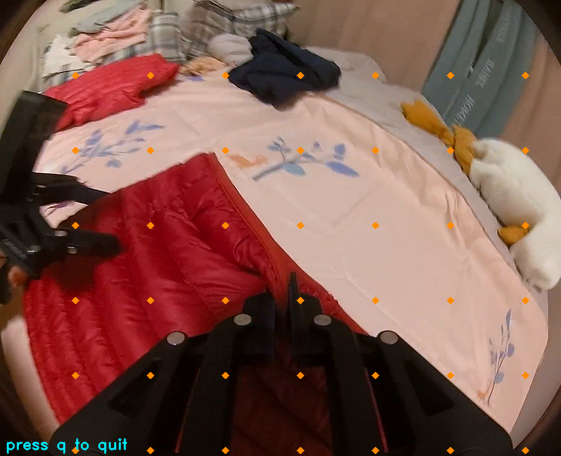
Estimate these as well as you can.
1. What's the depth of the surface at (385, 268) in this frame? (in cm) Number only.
27.4
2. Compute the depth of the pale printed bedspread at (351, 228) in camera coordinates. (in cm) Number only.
30.6
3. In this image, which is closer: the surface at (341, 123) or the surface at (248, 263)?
surface at (248, 263)
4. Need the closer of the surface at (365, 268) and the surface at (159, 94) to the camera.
surface at (365, 268)
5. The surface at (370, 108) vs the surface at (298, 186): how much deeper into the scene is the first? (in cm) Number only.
16.0
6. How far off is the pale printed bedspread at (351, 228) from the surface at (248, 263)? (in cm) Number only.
22.0
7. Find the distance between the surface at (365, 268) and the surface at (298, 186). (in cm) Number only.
16.0
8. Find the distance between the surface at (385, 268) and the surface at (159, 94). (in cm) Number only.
68.7
